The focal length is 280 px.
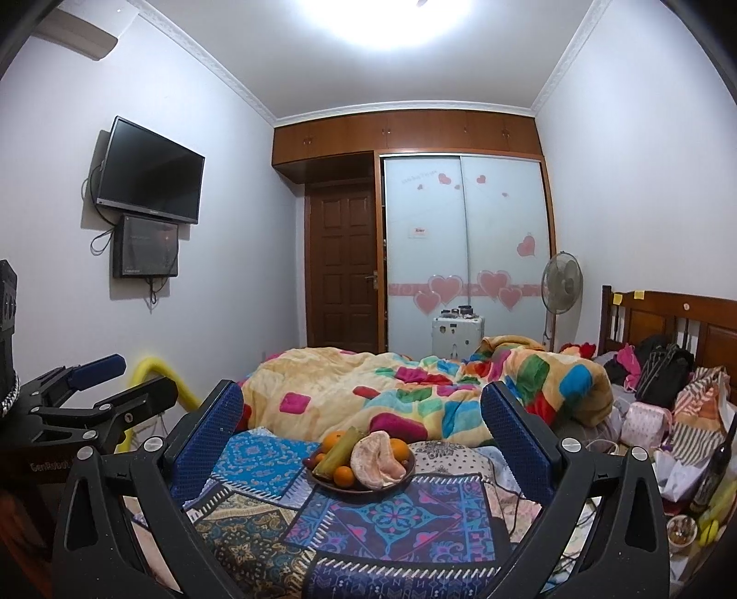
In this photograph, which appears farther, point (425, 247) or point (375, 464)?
point (425, 247)

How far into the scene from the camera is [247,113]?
1.890m

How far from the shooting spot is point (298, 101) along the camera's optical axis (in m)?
2.059

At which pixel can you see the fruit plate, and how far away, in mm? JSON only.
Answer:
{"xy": [327, 484], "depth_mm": 396}

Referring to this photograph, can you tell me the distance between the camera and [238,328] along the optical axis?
202.1cm

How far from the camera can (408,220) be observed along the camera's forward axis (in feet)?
7.487

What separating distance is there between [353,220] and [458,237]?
1.220m

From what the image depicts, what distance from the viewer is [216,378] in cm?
172.9

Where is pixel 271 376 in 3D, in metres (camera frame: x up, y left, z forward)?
(-0.255, 0.321, 0.979)

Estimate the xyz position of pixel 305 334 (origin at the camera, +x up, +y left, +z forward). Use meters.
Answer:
(-0.327, 0.620, 3.176)

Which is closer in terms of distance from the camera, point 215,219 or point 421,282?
point 215,219

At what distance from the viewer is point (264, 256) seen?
242.8 cm

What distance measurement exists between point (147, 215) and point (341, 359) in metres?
1.199

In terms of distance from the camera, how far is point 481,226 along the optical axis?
2.140 metres

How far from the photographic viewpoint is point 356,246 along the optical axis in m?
2.976

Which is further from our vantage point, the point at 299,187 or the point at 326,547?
the point at 299,187

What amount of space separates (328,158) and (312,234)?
934 millimetres

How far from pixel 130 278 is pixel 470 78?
2.688 meters
